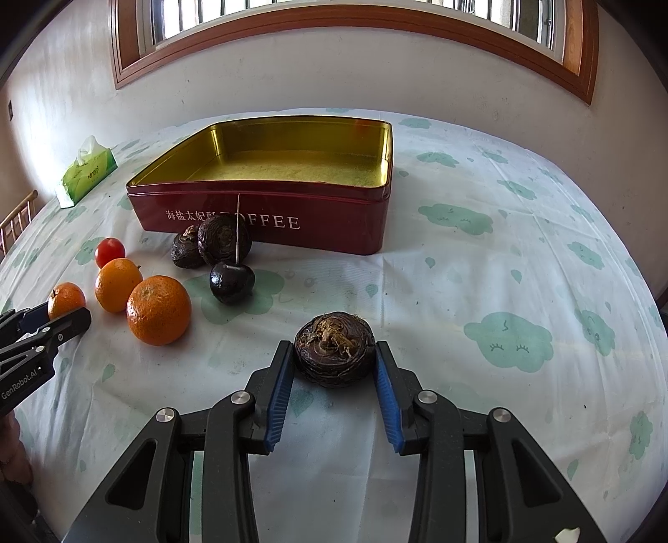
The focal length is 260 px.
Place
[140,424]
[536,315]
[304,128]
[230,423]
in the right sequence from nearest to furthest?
[230,423], [140,424], [536,315], [304,128]

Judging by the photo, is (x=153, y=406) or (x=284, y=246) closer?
(x=153, y=406)

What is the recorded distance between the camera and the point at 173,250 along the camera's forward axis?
0.158 metres

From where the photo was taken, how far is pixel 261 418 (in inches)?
2.69

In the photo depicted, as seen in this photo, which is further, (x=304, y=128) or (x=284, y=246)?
(x=304, y=128)

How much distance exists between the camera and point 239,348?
0.425ft

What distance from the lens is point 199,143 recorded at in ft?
0.851

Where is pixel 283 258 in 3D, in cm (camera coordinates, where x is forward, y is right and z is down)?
(17.2, -3.4, -1.7)

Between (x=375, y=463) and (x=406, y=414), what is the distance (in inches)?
1.81

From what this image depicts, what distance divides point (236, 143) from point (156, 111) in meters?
0.673

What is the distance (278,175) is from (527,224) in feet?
0.900

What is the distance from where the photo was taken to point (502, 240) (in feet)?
0.627

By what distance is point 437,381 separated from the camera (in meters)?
0.117

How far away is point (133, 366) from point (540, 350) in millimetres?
258

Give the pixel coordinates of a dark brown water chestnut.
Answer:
(334, 349)

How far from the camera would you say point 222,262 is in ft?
0.470

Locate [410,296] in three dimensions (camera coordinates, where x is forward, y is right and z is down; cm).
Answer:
(15.2, 4.7, 0.8)

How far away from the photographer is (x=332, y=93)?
0.519m
